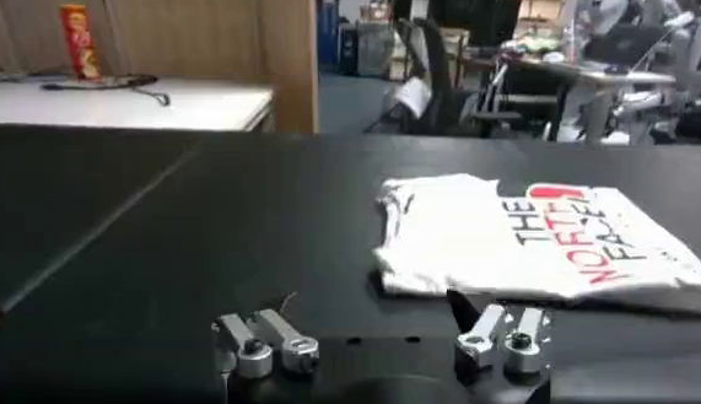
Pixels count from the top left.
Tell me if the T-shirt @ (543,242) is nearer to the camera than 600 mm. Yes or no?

Yes.

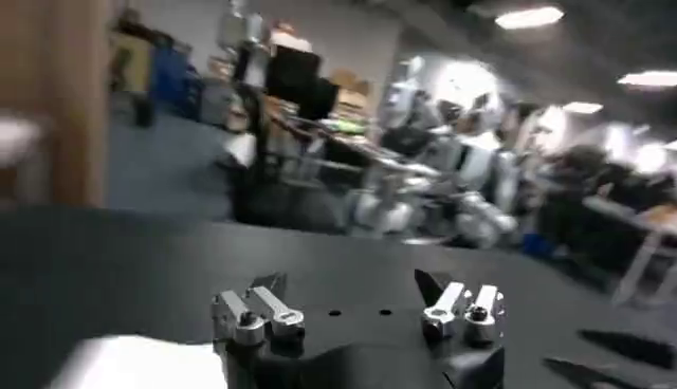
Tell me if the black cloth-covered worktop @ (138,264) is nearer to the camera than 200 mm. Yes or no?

No.

